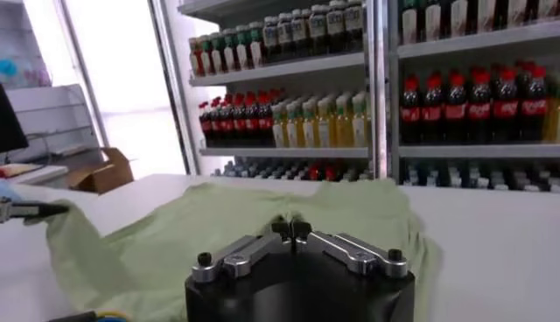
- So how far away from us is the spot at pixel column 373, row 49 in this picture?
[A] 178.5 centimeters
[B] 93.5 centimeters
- B
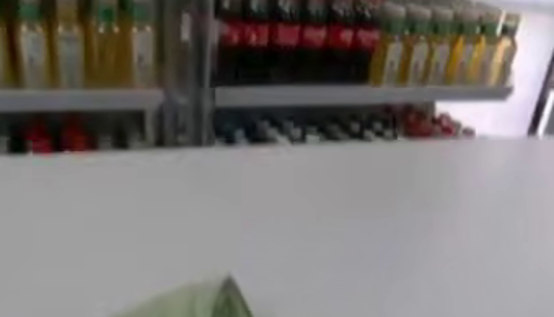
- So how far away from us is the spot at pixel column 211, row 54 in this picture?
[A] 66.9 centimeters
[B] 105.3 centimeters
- B
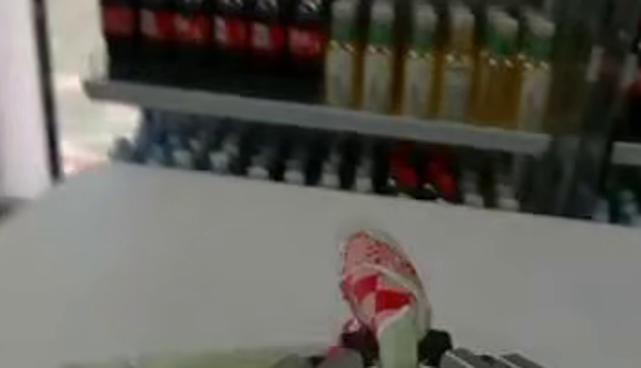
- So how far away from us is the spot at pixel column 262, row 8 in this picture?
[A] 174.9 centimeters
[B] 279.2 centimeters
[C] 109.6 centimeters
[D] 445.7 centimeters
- C
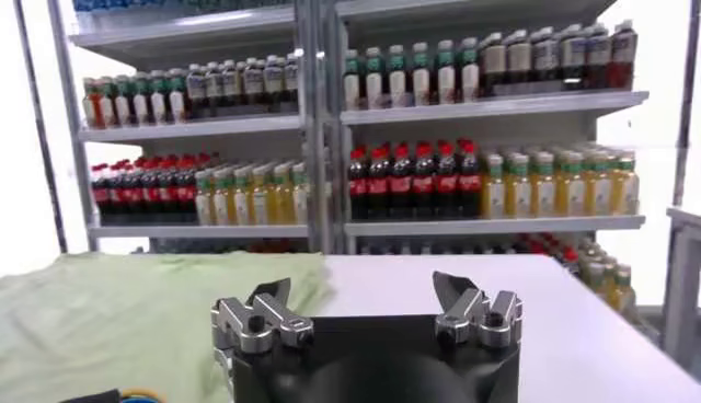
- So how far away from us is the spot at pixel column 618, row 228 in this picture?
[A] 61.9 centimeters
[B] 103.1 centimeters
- B
